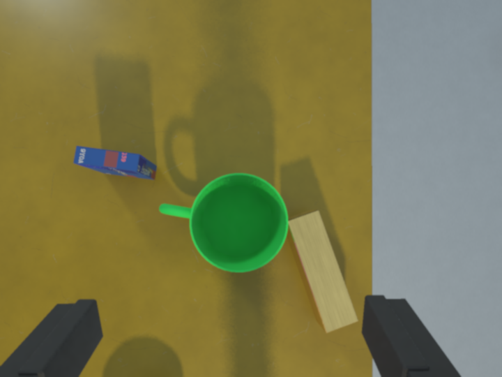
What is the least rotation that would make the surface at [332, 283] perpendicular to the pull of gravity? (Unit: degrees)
0 degrees
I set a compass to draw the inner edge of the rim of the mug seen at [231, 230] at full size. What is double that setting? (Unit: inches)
3 inches
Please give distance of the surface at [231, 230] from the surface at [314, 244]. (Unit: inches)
4 inches
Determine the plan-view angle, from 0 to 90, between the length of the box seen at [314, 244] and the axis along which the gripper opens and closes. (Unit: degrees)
72 degrees
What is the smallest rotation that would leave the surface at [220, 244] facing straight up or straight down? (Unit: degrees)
0 degrees
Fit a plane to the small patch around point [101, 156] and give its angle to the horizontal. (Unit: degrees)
0 degrees
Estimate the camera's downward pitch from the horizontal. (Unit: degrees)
84 degrees
